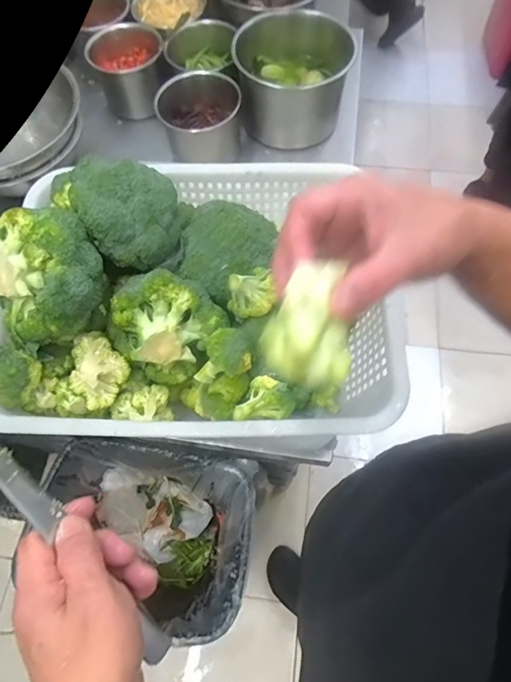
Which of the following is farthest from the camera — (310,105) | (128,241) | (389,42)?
(389,42)

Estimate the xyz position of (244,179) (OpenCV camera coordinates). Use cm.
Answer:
(-1.3, -18.2, 47.7)

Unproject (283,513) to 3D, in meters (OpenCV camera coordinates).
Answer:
(0.081, 0.507, 1.239)

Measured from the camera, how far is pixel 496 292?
0.955ft

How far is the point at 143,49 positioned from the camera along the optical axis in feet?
2.288

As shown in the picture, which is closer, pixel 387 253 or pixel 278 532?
pixel 387 253

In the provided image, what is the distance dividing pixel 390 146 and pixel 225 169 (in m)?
1.620

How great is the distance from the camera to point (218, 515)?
95.7cm

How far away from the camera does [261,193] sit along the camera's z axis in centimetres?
49.2

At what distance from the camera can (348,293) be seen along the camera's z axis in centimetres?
23.6

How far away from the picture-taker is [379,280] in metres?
0.234

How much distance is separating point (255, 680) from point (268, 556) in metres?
0.286

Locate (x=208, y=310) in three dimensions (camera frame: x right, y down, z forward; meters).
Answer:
(-0.044, -0.029, 0.390)

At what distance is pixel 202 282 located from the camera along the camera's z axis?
0.414m

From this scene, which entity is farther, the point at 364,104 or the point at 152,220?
the point at 364,104

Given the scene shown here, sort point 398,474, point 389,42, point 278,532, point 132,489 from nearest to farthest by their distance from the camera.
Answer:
point 398,474 < point 132,489 < point 278,532 < point 389,42

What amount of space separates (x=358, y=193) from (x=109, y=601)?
0.283m

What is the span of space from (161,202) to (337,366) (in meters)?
0.248

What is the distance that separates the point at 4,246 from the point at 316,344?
0.271m

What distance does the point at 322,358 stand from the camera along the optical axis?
9.67 inches

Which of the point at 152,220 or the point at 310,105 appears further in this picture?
the point at 310,105

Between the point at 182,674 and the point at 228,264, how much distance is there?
112.4cm

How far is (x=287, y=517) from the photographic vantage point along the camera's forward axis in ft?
4.058
